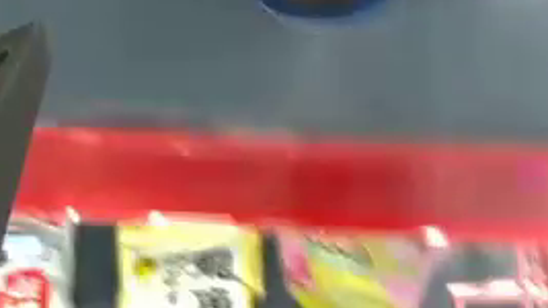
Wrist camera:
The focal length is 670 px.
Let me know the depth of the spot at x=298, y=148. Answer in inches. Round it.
10 inches
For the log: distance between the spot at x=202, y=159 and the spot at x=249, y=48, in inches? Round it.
2 inches
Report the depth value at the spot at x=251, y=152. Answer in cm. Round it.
25 centimetres
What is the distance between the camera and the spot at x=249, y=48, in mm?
262 millimetres
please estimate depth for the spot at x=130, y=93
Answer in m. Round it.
0.25 metres
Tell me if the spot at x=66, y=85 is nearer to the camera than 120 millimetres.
No
